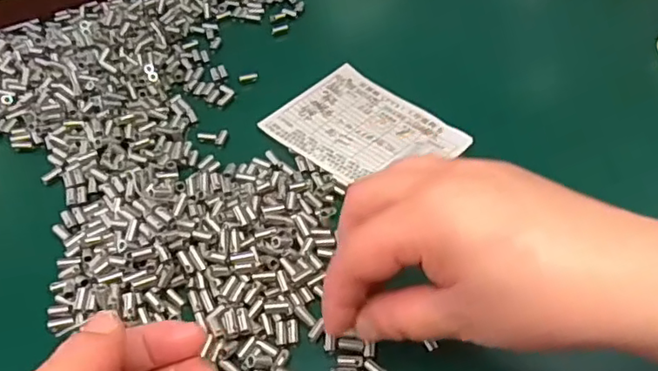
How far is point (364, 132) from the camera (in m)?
0.374
